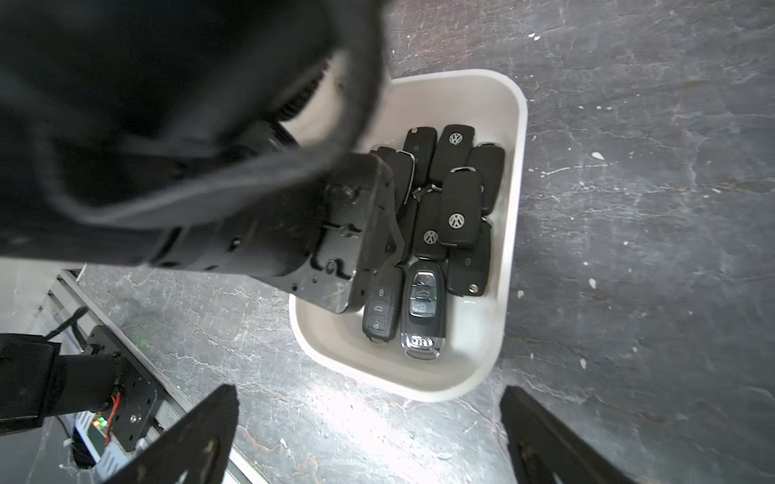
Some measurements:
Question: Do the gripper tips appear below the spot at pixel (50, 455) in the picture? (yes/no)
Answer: no

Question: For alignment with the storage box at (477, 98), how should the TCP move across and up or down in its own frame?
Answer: 9.3 centimetres right, 8.7 centimetres up

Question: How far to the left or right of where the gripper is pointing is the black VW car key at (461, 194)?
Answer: 7.5 centimetres right

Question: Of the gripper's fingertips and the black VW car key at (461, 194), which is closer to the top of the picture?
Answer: the black VW car key at (461, 194)

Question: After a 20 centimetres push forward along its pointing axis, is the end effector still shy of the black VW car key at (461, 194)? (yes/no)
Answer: no

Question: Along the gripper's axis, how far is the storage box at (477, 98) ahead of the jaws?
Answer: 21.4 centimetres

